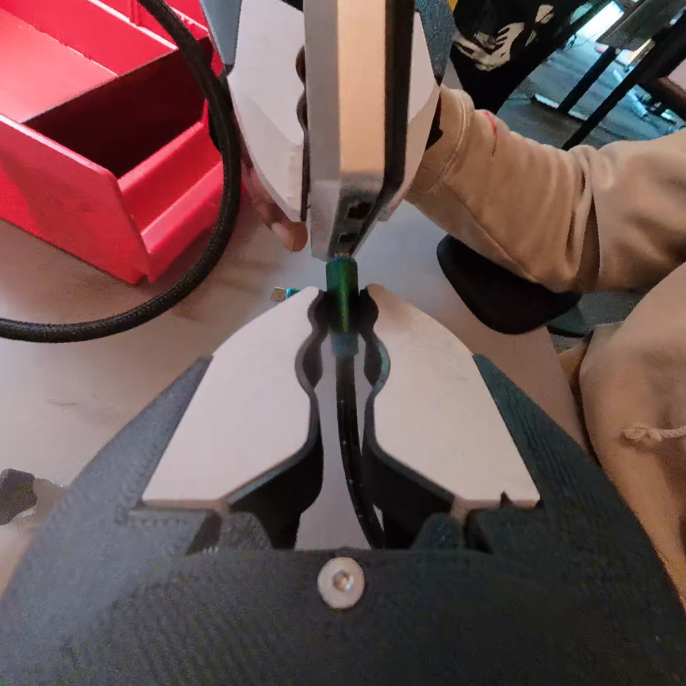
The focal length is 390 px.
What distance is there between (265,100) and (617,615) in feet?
0.47

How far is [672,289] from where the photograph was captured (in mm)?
310

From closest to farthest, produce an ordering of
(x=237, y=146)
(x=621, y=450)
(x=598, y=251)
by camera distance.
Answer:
(x=237, y=146) < (x=621, y=450) < (x=598, y=251)

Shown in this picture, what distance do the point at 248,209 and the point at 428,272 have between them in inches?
6.97

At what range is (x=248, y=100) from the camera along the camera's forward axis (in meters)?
0.12

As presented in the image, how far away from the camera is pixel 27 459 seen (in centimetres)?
19.8

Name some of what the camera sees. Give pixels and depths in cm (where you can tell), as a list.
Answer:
- flat silver-and-black switch box (349, 89): 6.9 cm
- red plastic bin (32, 114)
- green metal cable plug (341, 289)
- thick black braided cable (229, 144)

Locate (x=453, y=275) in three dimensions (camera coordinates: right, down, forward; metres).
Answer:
(0.106, -0.068, 0.372)

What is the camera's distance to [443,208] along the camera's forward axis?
0.33m

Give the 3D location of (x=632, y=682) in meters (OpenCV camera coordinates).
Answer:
(0.031, 0.037, 0.045)

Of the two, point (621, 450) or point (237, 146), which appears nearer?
point (237, 146)

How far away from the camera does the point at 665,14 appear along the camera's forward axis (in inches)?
24.82

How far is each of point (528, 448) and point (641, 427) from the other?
0.30 m

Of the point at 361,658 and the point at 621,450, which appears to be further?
the point at 621,450

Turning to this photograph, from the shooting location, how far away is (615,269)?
35.1 centimetres

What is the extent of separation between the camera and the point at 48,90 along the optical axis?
0.30 metres

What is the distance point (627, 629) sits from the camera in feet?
0.17
